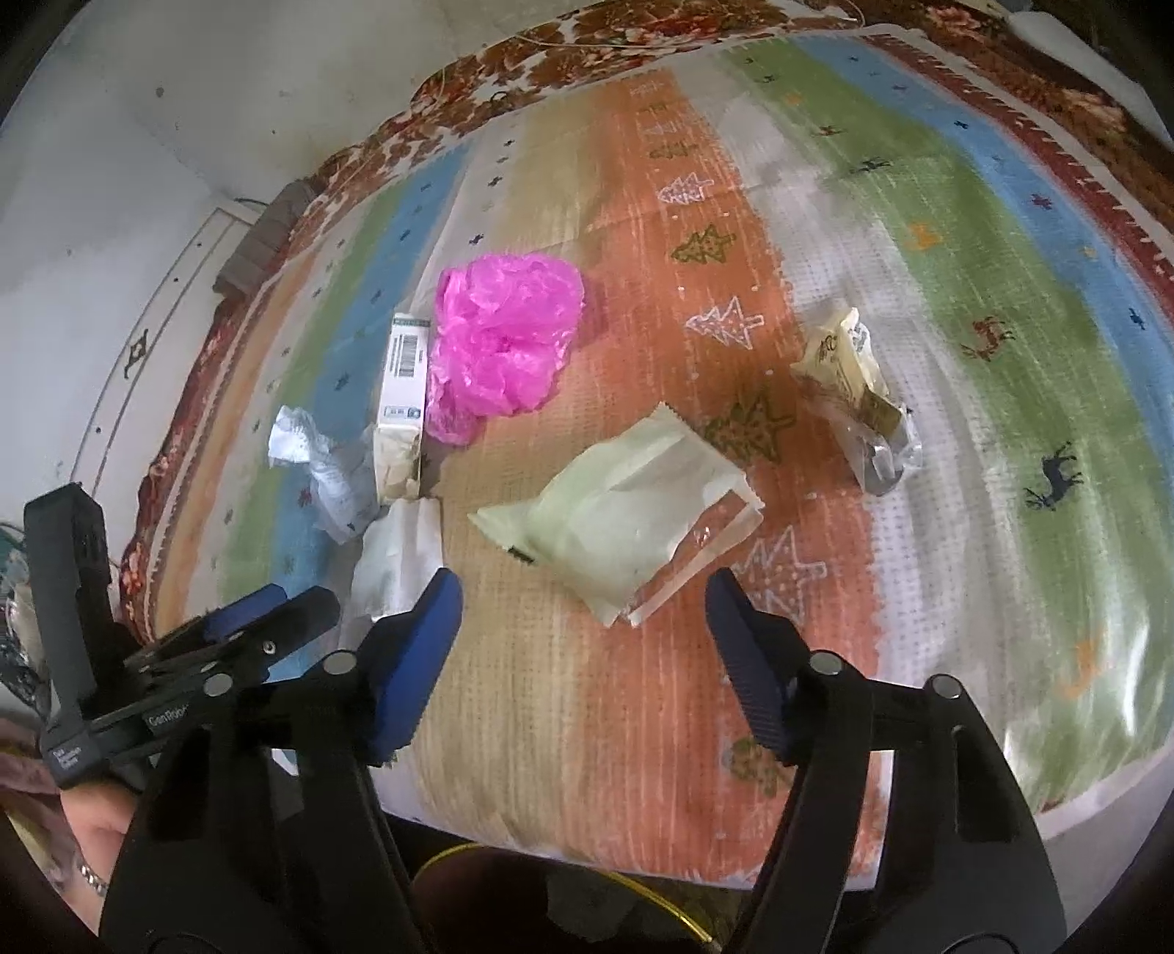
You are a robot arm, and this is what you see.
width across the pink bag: 78mm
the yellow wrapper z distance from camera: 146mm
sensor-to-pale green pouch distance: 137mm
